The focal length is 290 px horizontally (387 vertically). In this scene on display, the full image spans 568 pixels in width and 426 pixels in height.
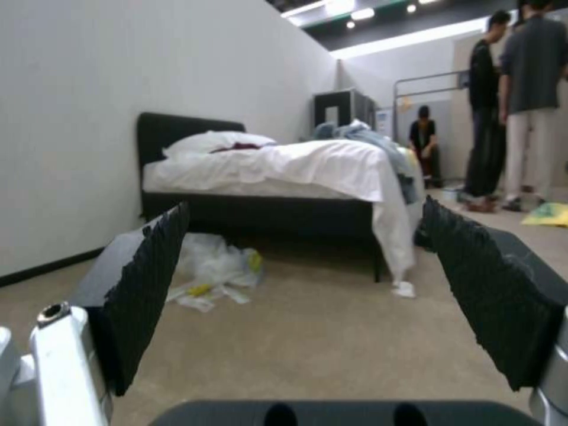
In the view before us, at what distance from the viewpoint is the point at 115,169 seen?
226.5cm

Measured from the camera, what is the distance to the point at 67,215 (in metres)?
1.972

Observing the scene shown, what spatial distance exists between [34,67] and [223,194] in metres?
1.319

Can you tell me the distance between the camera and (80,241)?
6.687 feet

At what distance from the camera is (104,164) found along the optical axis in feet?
7.188

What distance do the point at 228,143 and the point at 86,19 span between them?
119.7 centimetres

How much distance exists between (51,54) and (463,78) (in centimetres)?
538.2

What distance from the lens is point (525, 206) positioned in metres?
3.031

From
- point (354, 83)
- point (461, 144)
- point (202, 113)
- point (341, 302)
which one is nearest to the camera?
point (341, 302)

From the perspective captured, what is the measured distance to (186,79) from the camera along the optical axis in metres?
2.855

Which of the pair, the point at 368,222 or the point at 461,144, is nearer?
the point at 368,222

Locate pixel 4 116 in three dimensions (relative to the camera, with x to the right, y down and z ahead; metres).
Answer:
(-1.653, -0.431, 1.691)

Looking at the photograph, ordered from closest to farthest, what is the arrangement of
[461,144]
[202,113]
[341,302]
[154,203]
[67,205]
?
[341,302] < [67,205] < [154,203] < [202,113] < [461,144]

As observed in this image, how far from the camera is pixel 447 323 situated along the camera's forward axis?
112.7cm

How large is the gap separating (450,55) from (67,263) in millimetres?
5820

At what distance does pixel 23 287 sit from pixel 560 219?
3.829m

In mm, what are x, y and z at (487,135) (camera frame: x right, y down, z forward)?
(2467, -714, 3461)

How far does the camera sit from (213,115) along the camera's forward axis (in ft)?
10.428

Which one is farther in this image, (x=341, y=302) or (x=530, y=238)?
(x=530, y=238)

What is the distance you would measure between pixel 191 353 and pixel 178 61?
2.376 m

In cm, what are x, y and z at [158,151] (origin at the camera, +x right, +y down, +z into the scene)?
(-112.4, -41.8, 255.6)

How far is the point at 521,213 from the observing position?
2809 mm

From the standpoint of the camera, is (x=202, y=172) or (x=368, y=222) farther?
(x=202, y=172)
